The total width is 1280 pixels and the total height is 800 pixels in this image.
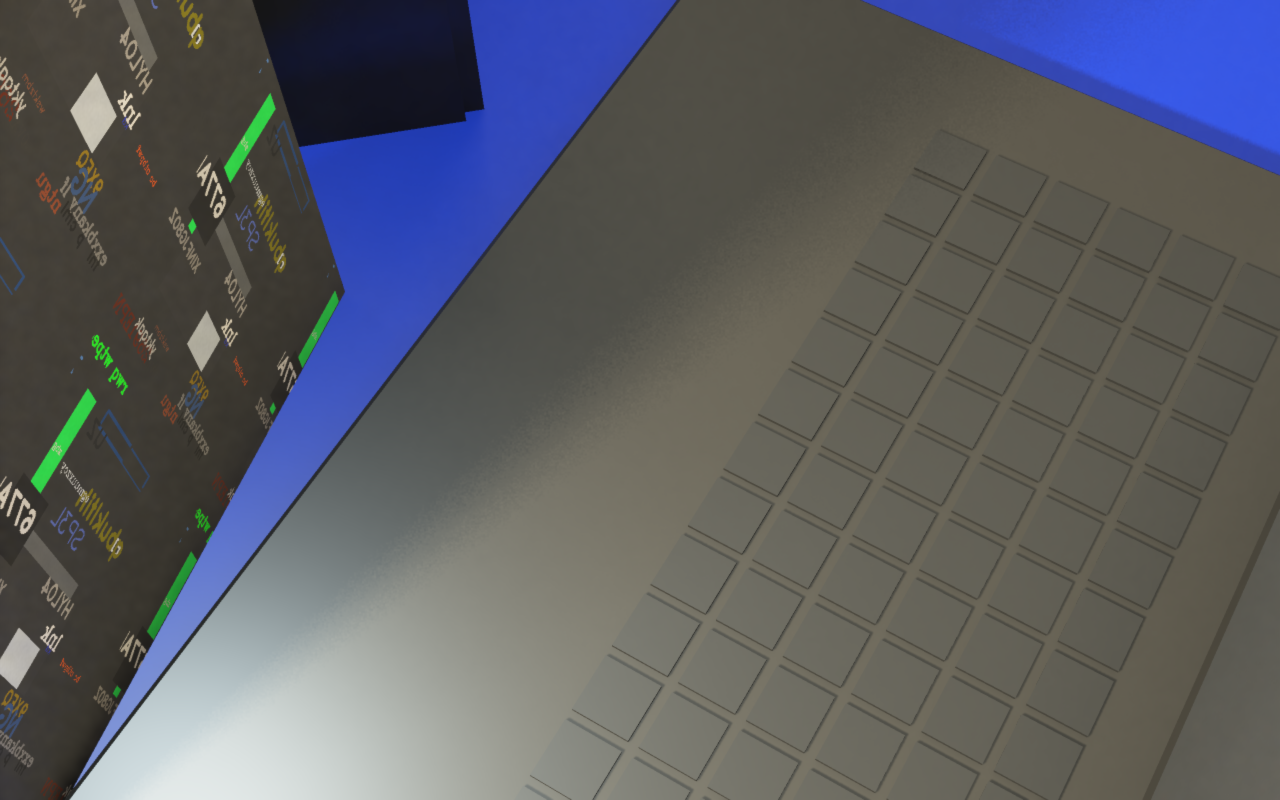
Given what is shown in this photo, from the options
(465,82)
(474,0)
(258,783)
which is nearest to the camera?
(258,783)

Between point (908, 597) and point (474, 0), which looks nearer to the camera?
point (908, 597)

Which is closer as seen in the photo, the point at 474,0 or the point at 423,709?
the point at 423,709

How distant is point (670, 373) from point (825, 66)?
0.387 ft

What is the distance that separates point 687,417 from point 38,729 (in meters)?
0.179

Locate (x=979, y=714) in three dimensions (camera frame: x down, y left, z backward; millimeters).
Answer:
(76, -82, -394)

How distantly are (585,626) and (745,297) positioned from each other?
0.350 ft

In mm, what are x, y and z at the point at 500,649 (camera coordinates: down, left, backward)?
(62, 35, -405)

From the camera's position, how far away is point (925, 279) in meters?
0.455

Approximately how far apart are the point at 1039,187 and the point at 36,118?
284 millimetres

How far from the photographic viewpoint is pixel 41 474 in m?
0.341

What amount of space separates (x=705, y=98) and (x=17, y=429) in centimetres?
23.8

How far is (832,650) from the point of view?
402 millimetres

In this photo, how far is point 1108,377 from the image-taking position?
439 mm

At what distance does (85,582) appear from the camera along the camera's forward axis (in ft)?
1.227

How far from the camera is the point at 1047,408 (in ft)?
1.425

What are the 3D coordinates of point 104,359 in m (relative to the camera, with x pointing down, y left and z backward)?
(-0.009, 0.116, -0.352)

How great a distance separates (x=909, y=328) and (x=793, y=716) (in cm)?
11.6

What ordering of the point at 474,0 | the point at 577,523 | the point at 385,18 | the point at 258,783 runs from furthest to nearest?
1. the point at 474,0
2. the point at 385,18
3. the point at 577,523
4. the point at 258,783

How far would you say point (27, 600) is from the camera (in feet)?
1.153

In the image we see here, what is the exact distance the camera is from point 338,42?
18.18 inches

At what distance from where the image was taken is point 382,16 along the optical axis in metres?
0.456
